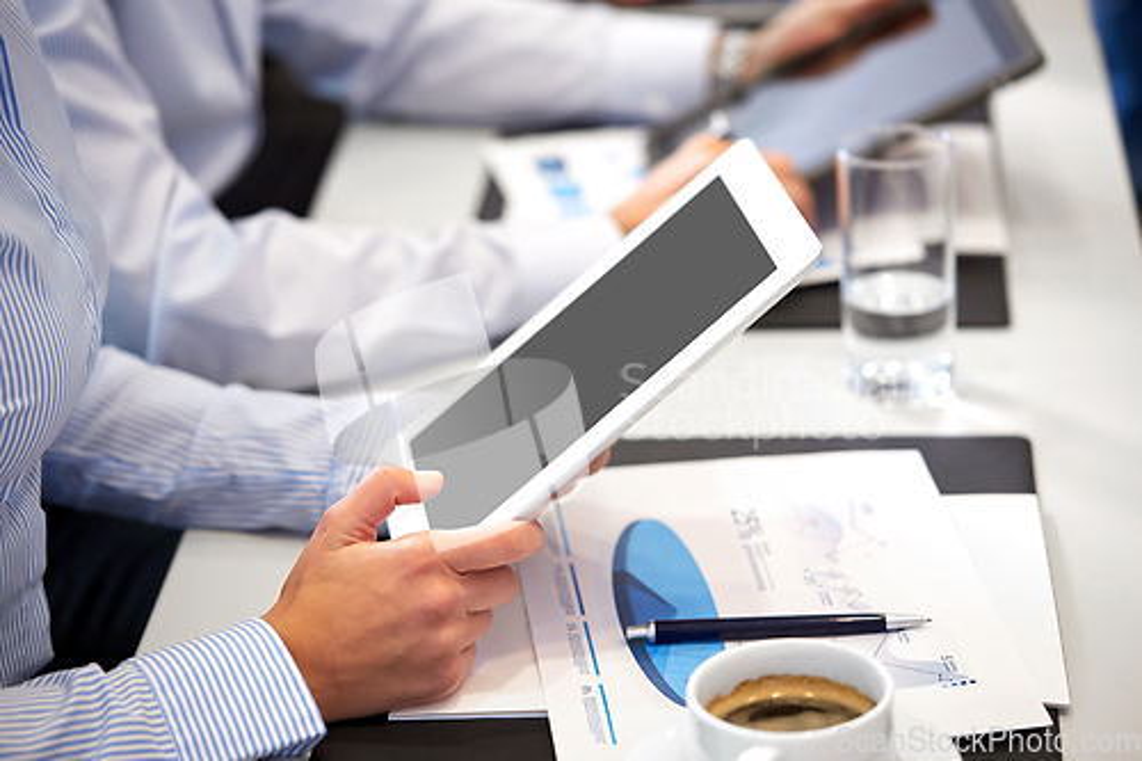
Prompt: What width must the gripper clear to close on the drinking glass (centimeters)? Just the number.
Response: 6.1

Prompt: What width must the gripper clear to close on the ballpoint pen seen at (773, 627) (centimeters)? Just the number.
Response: 1.0

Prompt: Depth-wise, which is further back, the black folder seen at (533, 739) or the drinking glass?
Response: drinking glass

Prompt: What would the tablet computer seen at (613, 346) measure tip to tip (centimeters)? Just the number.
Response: 23.0

